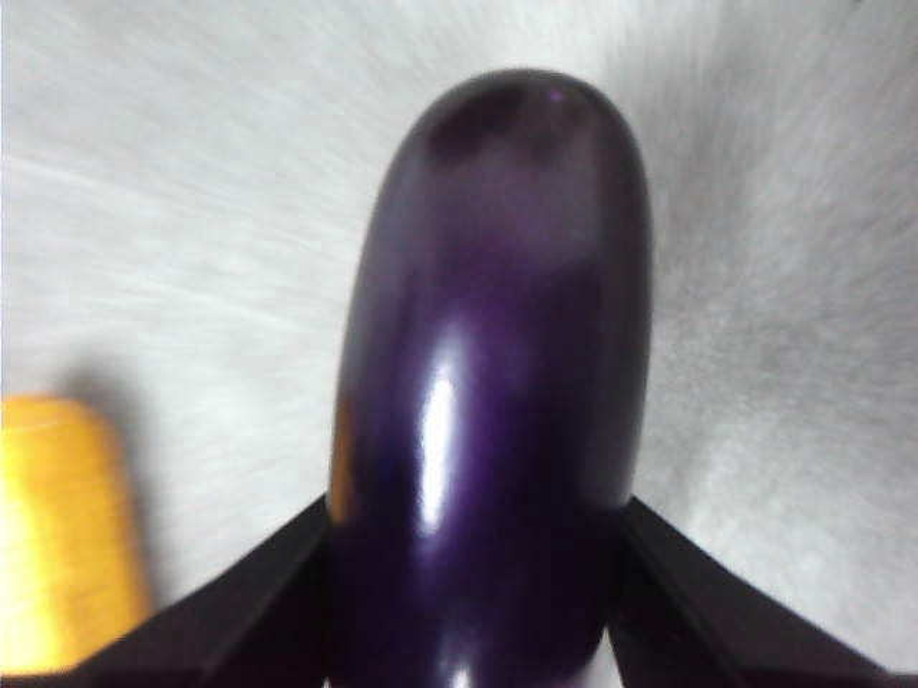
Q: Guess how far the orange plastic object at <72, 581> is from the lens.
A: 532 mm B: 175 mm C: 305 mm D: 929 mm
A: B: 175 mm
